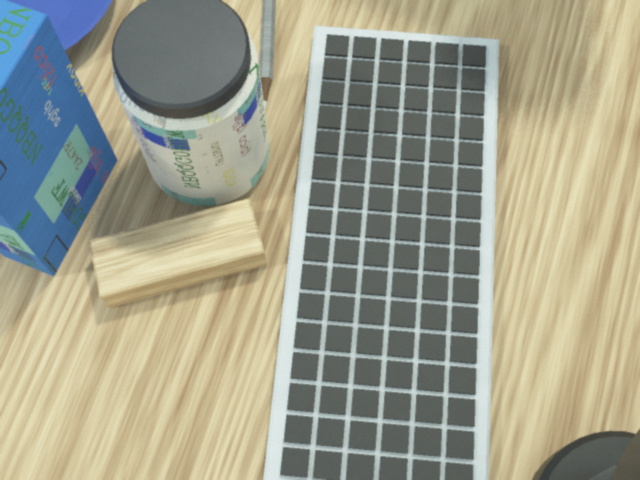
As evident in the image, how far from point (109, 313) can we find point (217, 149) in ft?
0.437

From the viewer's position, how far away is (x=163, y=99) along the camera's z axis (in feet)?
1.580

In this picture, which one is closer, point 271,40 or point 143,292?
point 143,292

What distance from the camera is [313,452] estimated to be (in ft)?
1.730

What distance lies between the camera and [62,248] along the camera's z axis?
579 mm

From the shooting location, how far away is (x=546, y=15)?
0.653 metres

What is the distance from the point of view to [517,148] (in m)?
0.614

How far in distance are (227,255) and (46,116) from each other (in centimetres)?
13.7

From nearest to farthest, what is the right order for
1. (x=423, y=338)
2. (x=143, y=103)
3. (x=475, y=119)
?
(x=143, y=103) → (x=423, y=338) → (x=475, y=119)

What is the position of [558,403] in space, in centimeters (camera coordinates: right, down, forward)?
(14.6, 10.0, 55.0)

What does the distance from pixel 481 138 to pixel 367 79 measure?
88 millimetres

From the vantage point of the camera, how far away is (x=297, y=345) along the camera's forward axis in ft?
1.797

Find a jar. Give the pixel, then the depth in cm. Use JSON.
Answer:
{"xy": [193, 98], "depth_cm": 48.2}

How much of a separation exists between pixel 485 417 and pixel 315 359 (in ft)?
0.349

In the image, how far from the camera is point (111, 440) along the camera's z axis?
54.5 cm

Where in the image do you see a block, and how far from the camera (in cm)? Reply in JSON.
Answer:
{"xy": [177, 253], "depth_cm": 56.1}

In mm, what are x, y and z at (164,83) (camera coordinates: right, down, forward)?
(-84, -84, 485)

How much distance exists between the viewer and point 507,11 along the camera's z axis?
0.655 meters

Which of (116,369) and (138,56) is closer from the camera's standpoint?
(138,56)
